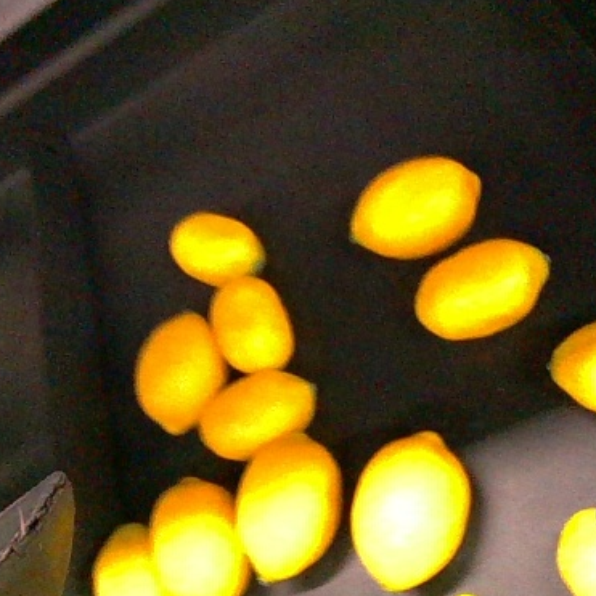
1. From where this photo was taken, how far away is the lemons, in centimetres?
About 35.7 cm.
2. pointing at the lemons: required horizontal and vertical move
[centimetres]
Right: 6.2 cm, down: 18.3 cm.
